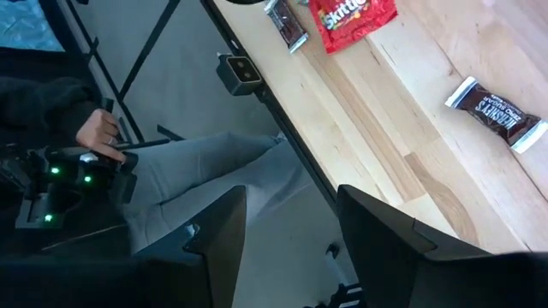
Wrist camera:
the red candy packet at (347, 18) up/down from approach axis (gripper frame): 88 mm up
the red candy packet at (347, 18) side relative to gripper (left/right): right
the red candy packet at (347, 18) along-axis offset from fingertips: 248 mm
